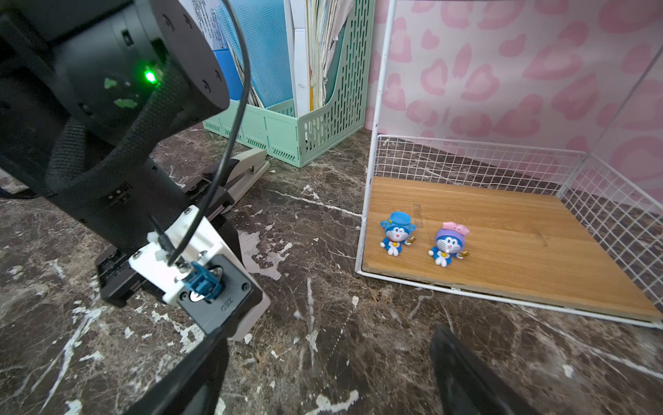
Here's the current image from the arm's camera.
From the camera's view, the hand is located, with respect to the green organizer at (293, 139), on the right.
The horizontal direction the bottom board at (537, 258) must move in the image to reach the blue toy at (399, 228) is left.
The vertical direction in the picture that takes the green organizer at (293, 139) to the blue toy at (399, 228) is down.
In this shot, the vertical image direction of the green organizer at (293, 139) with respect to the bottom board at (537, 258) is up.
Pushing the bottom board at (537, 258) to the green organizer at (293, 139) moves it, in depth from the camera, farther
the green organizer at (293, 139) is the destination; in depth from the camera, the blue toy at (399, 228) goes farther
